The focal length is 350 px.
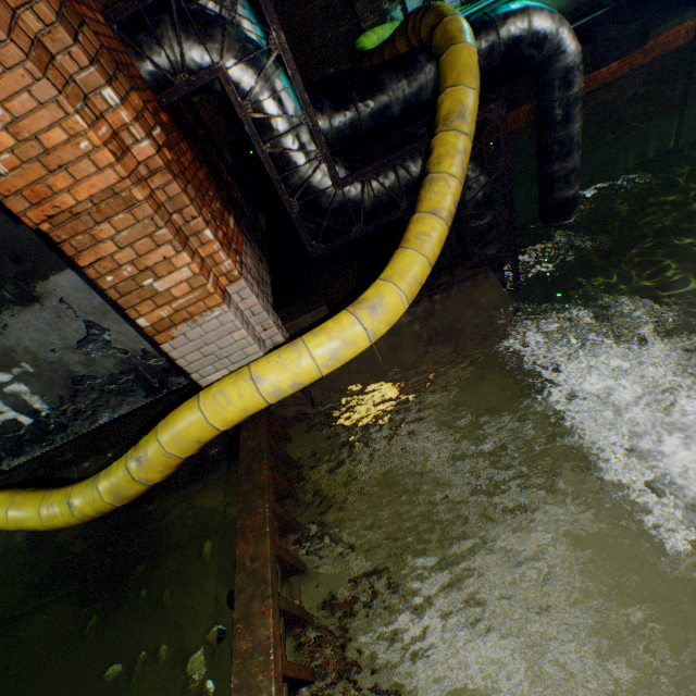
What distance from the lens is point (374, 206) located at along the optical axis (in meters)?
4.41

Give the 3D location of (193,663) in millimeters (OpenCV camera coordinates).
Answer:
(-1036, 2112, 2326)

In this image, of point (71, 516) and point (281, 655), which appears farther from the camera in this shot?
point (71, 516)

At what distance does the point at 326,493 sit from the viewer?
3.13 meters

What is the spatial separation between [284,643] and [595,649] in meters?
1.75

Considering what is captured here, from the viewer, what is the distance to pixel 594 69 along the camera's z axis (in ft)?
32.1

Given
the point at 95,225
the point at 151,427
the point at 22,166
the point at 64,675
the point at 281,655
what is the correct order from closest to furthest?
the point at 281,655 → the point at 22,166 → the point at 95,225 → the point at 64,675 → the point at 151,427

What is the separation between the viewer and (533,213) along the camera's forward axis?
12141 mm

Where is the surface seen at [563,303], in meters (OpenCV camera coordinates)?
(4.61, -0.94, 7.43)

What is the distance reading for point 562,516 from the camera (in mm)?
2484

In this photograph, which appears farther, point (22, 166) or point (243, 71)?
point (243, 71)

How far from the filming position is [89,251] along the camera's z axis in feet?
7.65

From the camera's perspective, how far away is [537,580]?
222 cm

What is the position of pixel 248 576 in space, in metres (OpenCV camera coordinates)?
(-0.60, 1.38, 2.10)

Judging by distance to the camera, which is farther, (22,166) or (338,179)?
(338,179)

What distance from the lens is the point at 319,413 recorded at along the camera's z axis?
11.8ft

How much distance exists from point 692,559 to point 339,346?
106 inches

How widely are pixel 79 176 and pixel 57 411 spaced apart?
9.67 feet

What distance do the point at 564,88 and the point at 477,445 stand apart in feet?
17.5

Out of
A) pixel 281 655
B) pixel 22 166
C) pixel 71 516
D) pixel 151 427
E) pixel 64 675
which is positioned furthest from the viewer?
pixel 151 427

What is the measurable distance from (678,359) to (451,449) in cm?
827

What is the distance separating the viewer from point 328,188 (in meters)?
4.02

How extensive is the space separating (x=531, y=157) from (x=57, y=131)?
12639 mm
